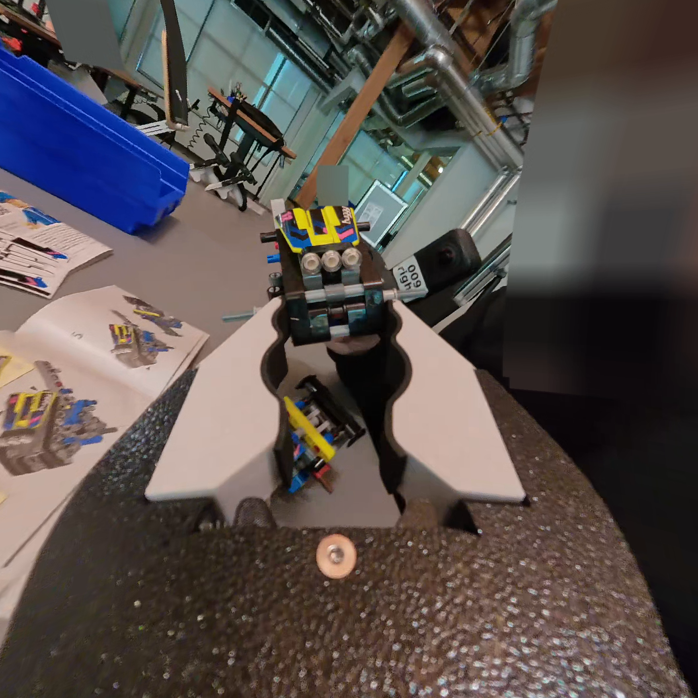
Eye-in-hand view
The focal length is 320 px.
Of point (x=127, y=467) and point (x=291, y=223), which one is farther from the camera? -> Point (x=291, y=223)
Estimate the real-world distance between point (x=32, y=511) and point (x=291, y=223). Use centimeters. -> 18.2 cm
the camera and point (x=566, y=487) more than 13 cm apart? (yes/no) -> No
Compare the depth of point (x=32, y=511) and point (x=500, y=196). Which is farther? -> Point (x=500, y=196)
